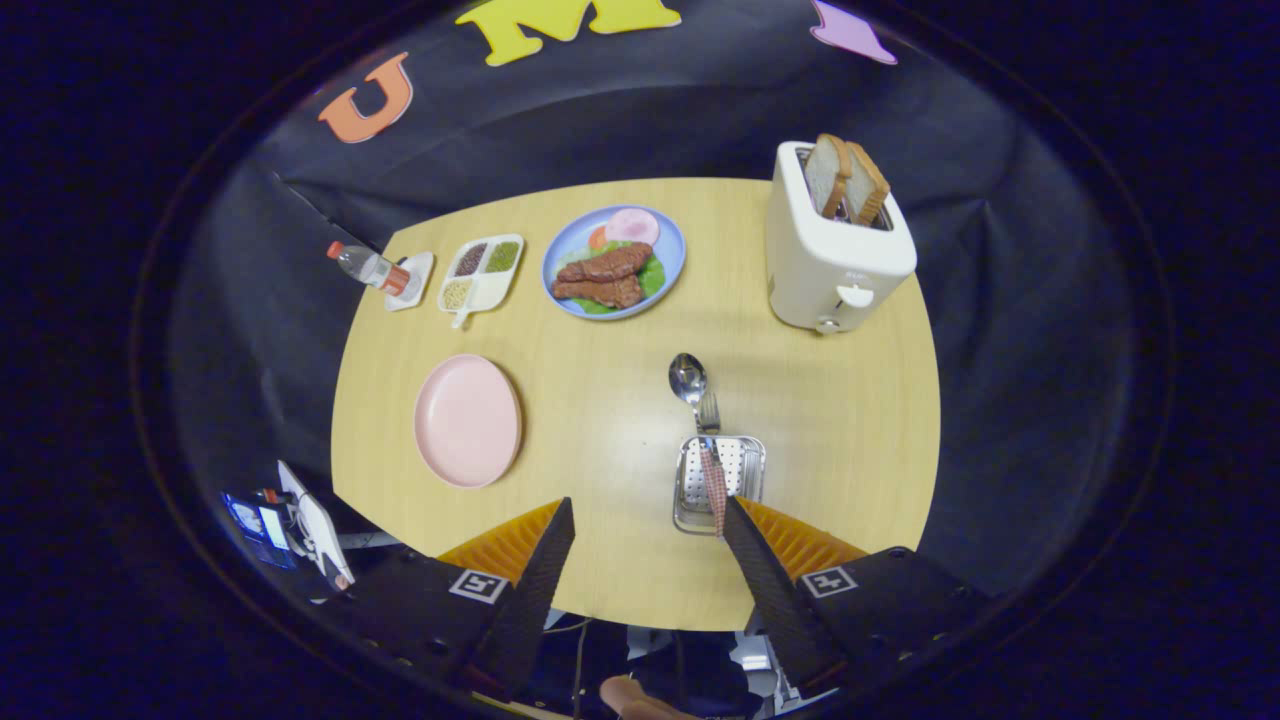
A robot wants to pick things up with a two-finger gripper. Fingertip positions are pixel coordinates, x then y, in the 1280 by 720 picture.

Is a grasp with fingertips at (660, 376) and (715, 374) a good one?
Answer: Yes

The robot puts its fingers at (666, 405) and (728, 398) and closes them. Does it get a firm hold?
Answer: No

